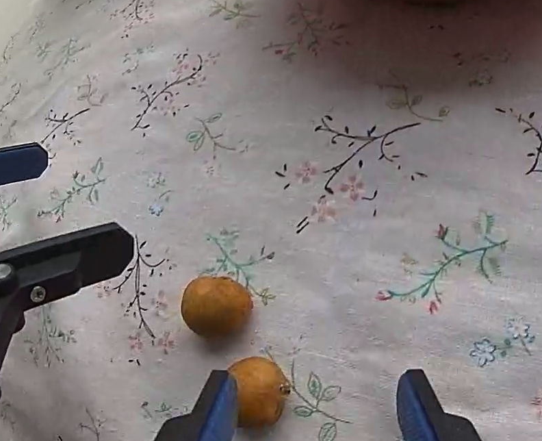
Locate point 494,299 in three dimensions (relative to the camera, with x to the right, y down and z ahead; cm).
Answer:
(8.0, 2.7, 13.4)

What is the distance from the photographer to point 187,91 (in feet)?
0.728

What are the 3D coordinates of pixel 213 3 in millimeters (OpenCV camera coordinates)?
(-39, -139, 242)

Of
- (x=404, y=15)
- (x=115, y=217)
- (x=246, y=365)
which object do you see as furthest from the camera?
(x=115, y=217)

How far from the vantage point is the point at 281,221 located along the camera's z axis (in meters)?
0.176

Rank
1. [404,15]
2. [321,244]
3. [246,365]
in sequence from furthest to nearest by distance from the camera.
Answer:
[404,15], [321,244], [246,365]

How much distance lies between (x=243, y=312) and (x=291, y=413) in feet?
0.143

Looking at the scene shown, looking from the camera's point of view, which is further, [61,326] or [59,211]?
[59,211]

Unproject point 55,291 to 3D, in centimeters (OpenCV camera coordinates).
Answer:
(-6.4, 1.9, 11.2)

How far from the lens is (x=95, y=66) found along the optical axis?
26.6 centimetres

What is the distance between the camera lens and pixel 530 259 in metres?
0.132

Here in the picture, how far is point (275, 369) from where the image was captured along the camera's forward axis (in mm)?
143

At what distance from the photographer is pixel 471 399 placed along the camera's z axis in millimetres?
125

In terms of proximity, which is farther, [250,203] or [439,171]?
[250,203]

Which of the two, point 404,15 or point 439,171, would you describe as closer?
point 439,171

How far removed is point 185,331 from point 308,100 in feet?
0.389

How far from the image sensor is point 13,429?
0.203 metres

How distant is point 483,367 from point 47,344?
213 mm

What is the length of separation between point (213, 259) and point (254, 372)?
0.195 ft

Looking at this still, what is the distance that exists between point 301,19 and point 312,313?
155 mm

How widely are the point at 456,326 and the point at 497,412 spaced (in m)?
0.035

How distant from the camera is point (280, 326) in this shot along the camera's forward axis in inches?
6.37

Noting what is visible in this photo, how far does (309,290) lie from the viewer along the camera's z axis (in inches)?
6.37
